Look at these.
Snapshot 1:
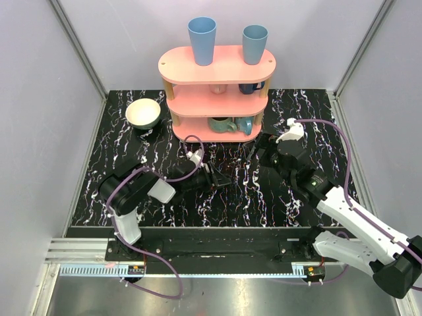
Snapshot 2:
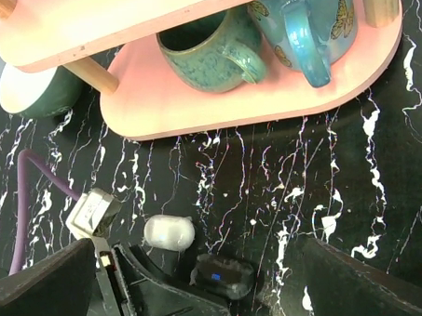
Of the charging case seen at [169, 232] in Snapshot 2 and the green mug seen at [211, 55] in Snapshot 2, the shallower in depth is the green mug.
